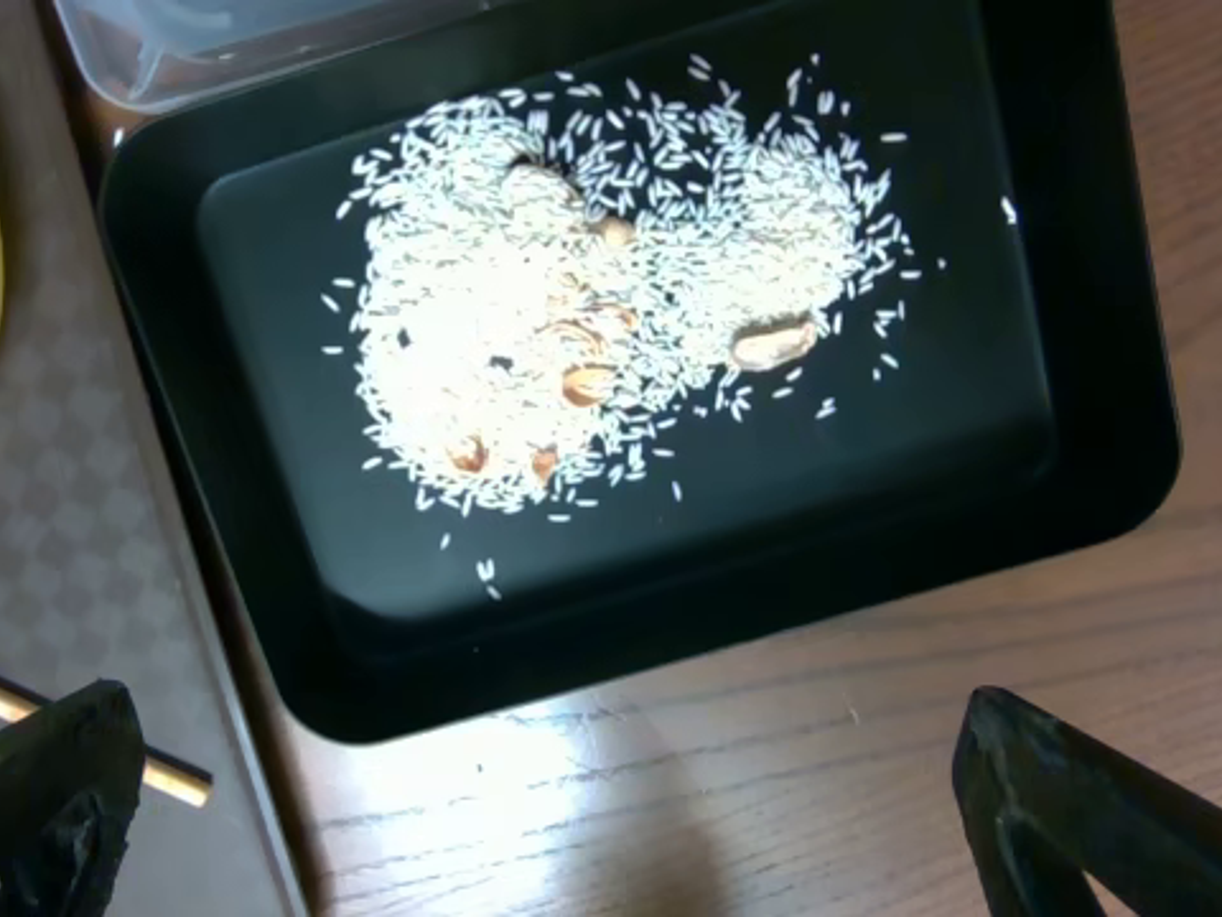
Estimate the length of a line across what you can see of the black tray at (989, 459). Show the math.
True span ≈ 27.6 cm
Edge pixels: (173, 449), (1134, 182)
Span in pixels = √((1134 − 173)² + (449 − 182)²) = 997 px
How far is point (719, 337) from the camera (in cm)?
26.3
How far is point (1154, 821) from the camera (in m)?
0.07
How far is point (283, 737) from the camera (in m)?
0.29
